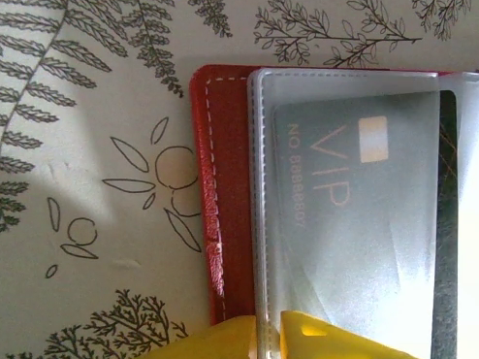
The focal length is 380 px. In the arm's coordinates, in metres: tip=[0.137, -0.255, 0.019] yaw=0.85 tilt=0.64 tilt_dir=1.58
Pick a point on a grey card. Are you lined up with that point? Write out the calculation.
Grey card: pixel (355, 212)
Where the gripper would land if it went straight down: (268, 332)
Offset right in the picture ≈ 0.022 m
Offset up in the picture ≈ 0.029 m
Picture right, in the arm's axes = (cos(yaw), sin(yaw)) = (cos(0.85), sin(0.85)) = (0.660, 0.751)
Picture up, in the arm's axes = (-sin(yaw), cos(yaw)) = (-0.751, 0.660)
Move = offset right × picture right + offset up × picture up = 0.022 × (0.660, 0.751) + 0.029 × (-0.751, 0.660) = (-0.007, 0.036) m
New position = tip + move = (0.137, -0.255) + (-0.007, 0.036) = (0.130, -0.219) m
Distance to move = √((-0.007)² + 0.036²) = 0.037 m
Lined up (within 0.02 m)? 0.037 ≥ 0.02, so no
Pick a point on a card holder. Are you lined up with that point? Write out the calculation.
Card holder: pixel (207, 202)
Where the gripper would land if it went straight down: (268, 332)
Offset right in the picture ≈ -0.015 m
Offset up in the picture ≈ 0.034 m
Picture right, in the arm's axes = (cos(yaw), sin(yaw)) = (cos(0.85), sin(0.85)) = (0.660, 0.751)
Picture up, in the arm's axes = (-sin(yaw), cos(yaw)) = (-0.751, 0.660)
Move = offset right × picture right + offset up × picture up = -0.015 × (0.660, 0.751) + 0.034 × (-0.751, 0.660) = (-0.035, 0.011) m
New position = tip + move = (0.137, -0.255) + (-0.035, 0.011) = (0.102, -0.244) m
Distance to move = √((-0.035)² + 0.011²) = 0.037 m
Lined up (within 0.02 m)? 0.037 ≥ 0.02, so no
